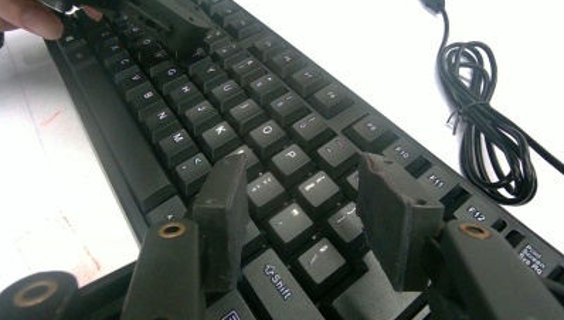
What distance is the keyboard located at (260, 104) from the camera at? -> 16.4 centimetres or so.
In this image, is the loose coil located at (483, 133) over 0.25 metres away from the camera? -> nope
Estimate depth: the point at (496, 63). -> Roughly 18.9 centimetres from the viewpoint.
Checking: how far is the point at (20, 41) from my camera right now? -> That's 23.3 centimetres.
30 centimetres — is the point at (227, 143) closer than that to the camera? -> yep
